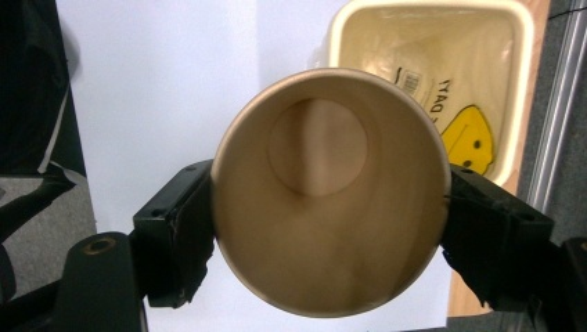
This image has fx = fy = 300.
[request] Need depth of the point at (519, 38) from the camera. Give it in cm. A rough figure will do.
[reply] Roughly 23 cm.
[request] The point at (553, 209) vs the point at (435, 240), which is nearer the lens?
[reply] The point at (435, 240).
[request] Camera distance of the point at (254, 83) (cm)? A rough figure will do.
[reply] Roughly 37 cm.
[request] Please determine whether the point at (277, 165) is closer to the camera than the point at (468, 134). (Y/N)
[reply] Y.
